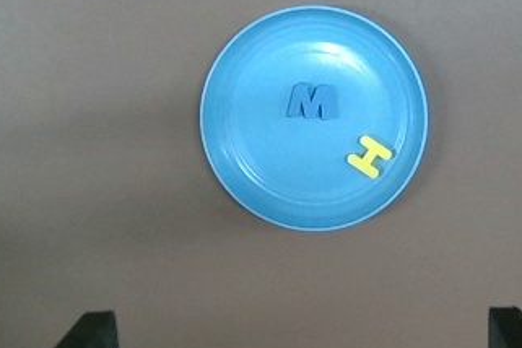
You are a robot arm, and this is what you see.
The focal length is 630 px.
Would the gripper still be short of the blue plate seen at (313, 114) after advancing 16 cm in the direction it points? Yep.
